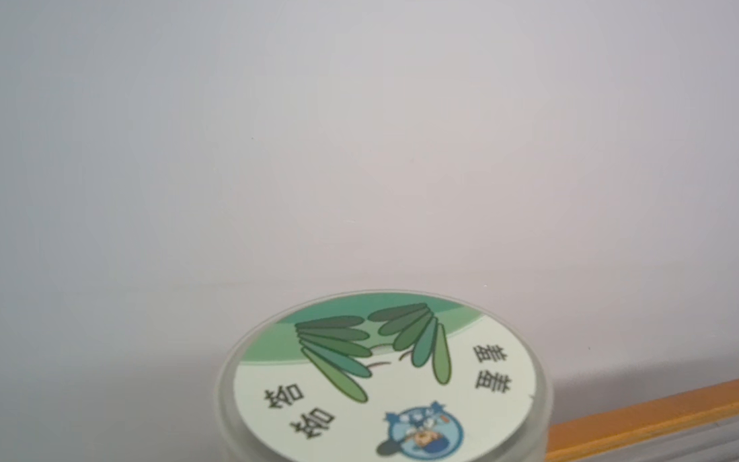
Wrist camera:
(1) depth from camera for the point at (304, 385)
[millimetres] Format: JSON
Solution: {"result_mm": 105}
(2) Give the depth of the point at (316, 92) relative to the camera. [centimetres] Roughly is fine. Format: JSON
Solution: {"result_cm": 35}
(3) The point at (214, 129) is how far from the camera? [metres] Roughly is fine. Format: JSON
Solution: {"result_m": 0.35}
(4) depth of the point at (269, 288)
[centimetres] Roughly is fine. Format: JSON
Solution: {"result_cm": 39}
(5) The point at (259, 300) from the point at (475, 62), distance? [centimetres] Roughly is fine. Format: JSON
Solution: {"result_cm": 24}
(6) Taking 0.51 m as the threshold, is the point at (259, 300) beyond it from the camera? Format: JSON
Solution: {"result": false}
